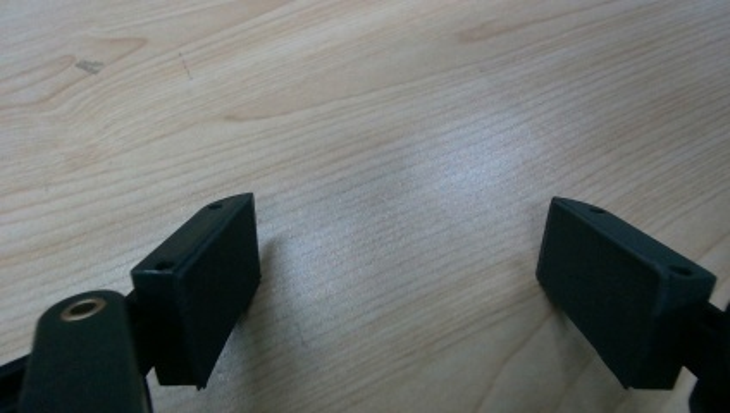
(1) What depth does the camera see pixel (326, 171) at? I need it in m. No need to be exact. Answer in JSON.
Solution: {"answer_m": 0.12}
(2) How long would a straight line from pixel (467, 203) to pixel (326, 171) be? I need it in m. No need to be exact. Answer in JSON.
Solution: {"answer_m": 0.04}
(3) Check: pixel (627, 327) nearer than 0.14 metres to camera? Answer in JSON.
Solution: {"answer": true}
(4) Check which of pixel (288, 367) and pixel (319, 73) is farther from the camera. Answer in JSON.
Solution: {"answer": "pixel (319, 73)"}
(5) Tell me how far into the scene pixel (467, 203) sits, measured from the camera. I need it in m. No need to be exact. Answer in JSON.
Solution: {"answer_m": 0.11}
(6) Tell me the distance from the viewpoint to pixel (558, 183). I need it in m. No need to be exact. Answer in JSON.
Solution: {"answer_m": 0.11}
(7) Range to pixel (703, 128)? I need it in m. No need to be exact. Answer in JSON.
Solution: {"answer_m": 0.12}
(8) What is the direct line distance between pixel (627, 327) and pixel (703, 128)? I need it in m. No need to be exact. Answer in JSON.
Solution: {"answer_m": 0.10}
